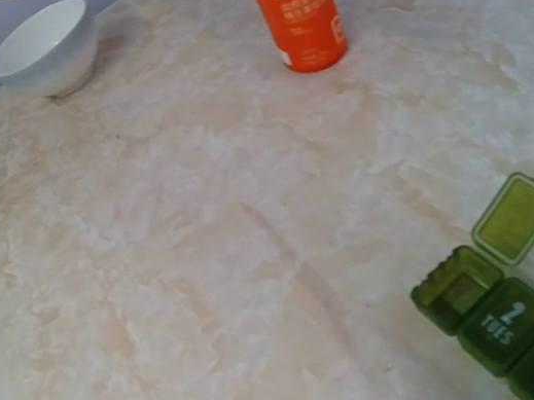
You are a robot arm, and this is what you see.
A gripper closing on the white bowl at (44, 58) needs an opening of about 4 inches.
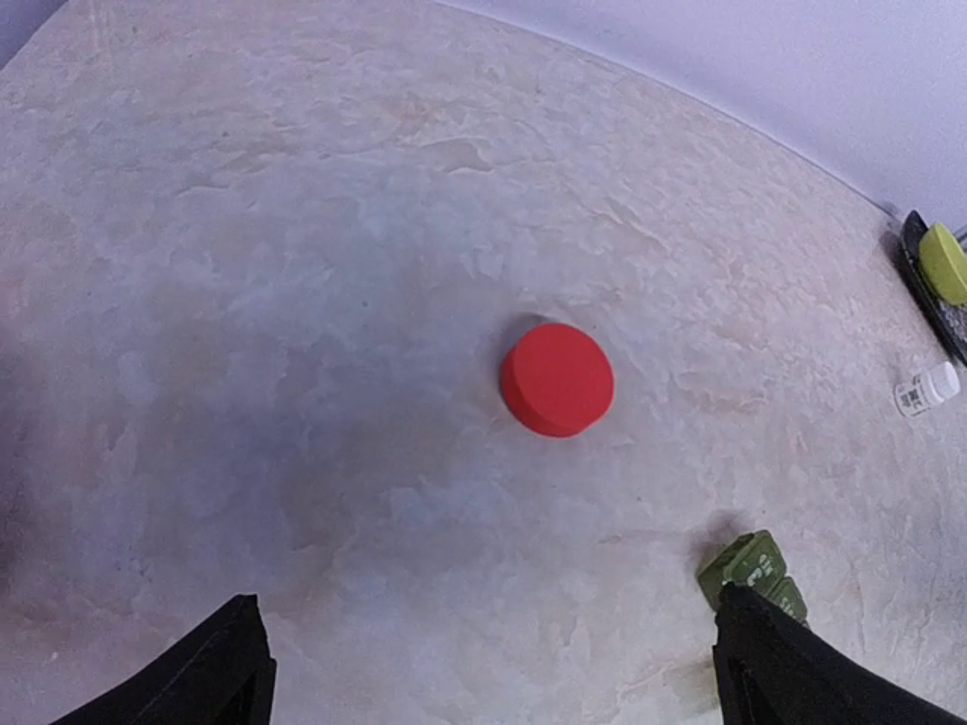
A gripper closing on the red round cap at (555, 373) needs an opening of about 2 inches.
